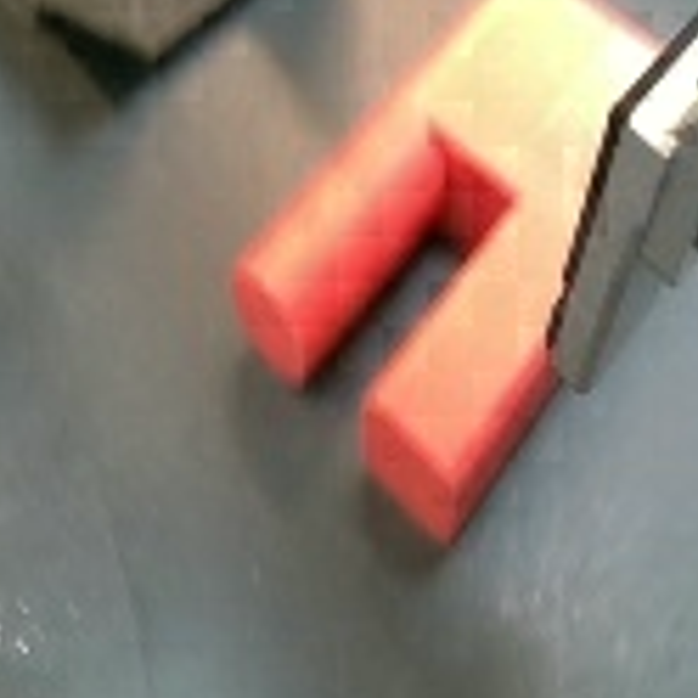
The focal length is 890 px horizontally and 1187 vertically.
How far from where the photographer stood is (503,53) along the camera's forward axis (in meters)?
0.210

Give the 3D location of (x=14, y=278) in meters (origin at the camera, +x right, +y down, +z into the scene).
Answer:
(-0.083, -0.013, 0.215)

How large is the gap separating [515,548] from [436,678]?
26mm

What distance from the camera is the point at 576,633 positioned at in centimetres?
17.7

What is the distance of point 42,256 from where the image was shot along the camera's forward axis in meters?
0.217

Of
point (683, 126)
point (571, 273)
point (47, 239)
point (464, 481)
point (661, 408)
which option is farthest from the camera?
point (47, 239)

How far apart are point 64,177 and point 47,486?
0.068 m

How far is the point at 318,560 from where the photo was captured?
184 millimetres

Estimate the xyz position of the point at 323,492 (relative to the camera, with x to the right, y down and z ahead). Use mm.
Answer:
(-6, 23, 190)

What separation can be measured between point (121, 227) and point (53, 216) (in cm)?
1.8

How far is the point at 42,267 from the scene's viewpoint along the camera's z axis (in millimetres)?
216

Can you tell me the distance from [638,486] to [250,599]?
0.274 feet

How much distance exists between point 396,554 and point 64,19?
12.4 cm

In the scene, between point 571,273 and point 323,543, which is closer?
point 571,273

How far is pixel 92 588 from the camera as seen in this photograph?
0.182 meters

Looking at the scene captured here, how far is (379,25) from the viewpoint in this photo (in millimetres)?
250

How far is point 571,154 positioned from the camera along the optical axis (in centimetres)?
19.7

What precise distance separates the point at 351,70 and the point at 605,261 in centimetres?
13.4

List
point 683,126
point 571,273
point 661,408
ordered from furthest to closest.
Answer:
point 661,408
point 571,273
point 683,126

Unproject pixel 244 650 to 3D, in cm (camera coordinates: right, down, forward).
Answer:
(-2.1, 4.5, 17.7)

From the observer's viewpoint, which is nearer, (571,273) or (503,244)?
(571,273)

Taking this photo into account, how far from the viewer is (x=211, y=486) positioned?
0.191 meters

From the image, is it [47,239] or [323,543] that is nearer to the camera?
[323,543]
